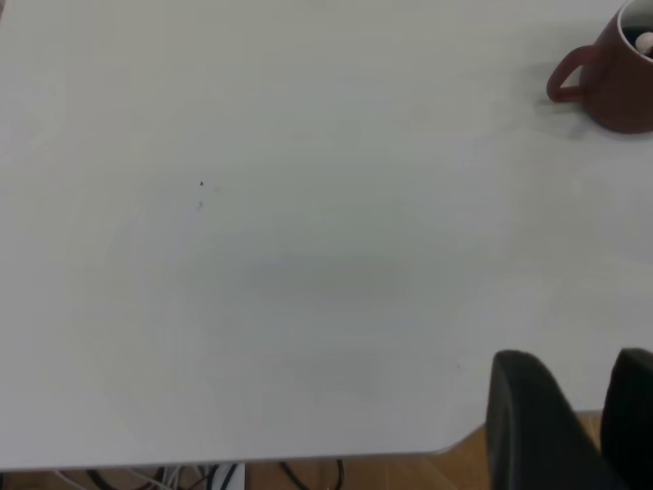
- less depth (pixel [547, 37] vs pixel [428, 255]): pixel [428, 255]
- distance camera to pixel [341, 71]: 600 millimetres
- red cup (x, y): [623, 78]
